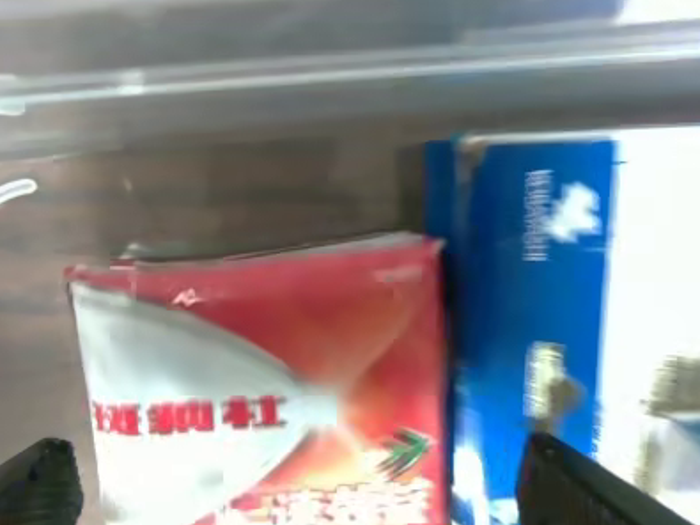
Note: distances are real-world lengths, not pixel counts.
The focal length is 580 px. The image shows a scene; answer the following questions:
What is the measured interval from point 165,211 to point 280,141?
0.032 m

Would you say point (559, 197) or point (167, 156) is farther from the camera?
point (167, 156)

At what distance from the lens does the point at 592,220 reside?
0.358ft

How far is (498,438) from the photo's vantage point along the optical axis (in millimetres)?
114

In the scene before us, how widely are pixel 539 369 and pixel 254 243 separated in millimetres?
68

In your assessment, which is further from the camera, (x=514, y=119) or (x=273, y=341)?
(x=514, y=119)

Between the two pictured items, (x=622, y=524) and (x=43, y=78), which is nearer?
(x=622, y=524)

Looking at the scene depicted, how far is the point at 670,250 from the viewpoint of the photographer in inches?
4.52

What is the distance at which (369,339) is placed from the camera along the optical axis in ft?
0.336

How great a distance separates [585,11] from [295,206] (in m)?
0.082

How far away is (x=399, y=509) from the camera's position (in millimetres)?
109

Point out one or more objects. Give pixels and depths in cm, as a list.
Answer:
- blue box [520,297]: 11.0 cm
- red carton [264,405]: 10.1 cm

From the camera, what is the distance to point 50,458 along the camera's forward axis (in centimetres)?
8.2

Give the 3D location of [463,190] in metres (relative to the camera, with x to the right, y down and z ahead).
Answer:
(0.020, -0.013, 0.108)

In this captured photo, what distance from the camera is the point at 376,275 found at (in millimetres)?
101

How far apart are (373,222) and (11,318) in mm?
92

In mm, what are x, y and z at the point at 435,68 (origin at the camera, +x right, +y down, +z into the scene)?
(20, -46, 139)

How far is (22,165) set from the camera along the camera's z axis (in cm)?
12.8
